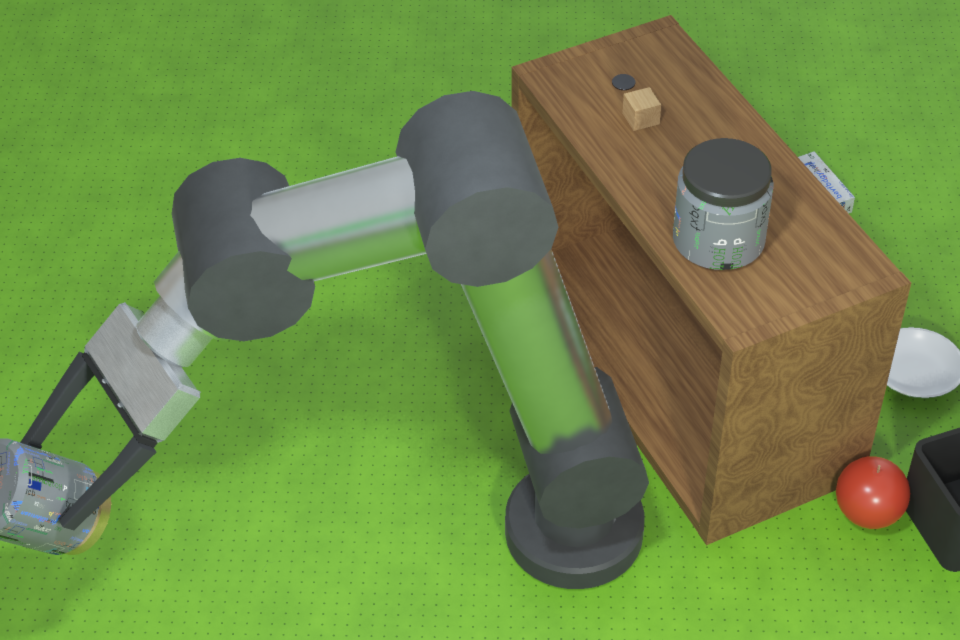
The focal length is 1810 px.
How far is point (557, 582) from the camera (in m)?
1.81
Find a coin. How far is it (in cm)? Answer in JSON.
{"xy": [623, 82], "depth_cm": 187.8}
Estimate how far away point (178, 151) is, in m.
2.26
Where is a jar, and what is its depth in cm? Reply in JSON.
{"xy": [44, 500], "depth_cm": 157.1}
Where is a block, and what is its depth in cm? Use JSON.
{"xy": [641, 109], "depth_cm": 181.1}
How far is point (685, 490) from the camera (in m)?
1.88
